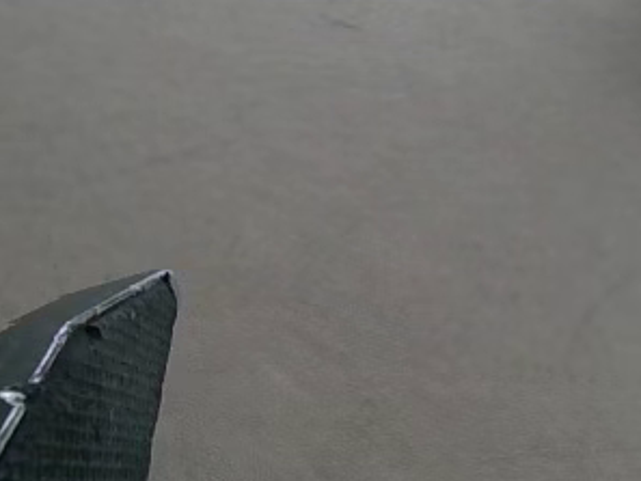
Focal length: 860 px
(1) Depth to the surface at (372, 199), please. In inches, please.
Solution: 7.3 inches
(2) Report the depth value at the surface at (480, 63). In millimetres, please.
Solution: 221 millimetres
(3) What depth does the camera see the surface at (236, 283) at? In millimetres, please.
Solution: 170 millimetres
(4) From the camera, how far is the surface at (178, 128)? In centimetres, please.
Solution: 19.3 centimetres
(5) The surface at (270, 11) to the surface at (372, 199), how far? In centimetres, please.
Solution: 6.8 centimetres
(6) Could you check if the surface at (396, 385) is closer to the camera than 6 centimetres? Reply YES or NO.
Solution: NO
